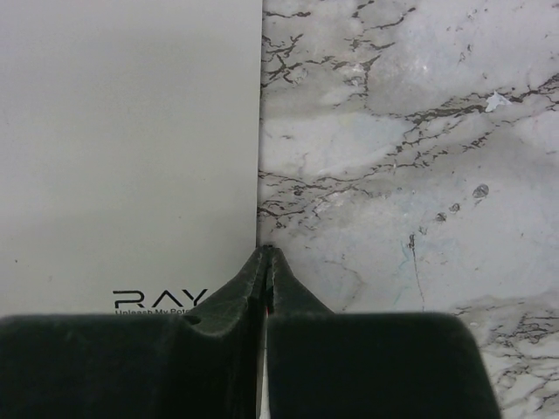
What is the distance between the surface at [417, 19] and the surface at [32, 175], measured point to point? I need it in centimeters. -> 15.9 cm.
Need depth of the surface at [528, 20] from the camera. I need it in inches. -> 4.9 in.
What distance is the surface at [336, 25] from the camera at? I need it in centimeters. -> 12.3 cm.
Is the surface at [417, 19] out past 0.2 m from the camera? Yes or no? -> No.
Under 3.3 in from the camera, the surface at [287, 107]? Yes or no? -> No.
